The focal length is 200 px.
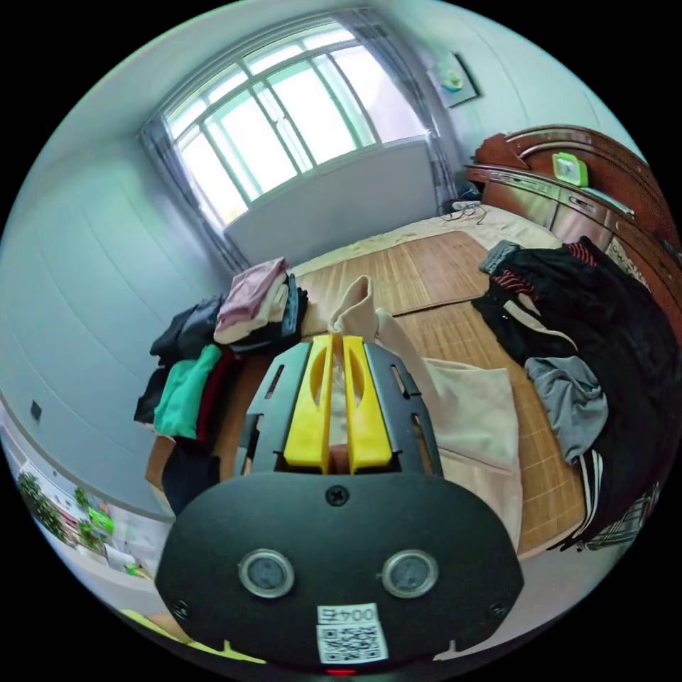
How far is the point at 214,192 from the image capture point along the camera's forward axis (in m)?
1.500

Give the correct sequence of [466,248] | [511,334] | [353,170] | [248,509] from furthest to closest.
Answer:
[353,170], [466,248], [511,334], [248,509]

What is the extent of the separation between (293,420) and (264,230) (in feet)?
7.377

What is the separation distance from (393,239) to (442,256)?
42.2 cm

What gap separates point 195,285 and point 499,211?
2.690 m

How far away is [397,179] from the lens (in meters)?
1.414

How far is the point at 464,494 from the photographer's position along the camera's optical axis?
0.042m

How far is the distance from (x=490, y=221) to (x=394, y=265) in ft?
2.324

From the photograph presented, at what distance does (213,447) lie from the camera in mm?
592

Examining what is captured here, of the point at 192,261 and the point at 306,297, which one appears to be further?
the point at 192,261

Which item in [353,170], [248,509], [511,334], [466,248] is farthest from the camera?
[353,170]

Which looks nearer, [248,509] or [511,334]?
[248,509]

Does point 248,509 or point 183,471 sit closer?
point 248,509

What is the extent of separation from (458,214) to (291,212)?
149.1 centimetres

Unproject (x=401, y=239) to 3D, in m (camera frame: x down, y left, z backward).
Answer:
(-0.653, -0.365, -1.090)

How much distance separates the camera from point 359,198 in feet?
5.135

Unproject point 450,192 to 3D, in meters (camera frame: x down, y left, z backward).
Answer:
(-1.439, -1.019, -1.369)

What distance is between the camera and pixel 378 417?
0.073 m

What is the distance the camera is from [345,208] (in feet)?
5.353

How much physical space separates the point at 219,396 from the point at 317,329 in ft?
1.613

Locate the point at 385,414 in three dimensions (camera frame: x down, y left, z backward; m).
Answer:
(0.027, -0.017, -0.073)

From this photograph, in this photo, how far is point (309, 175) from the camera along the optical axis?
1434mm

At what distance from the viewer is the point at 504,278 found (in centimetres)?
44.4
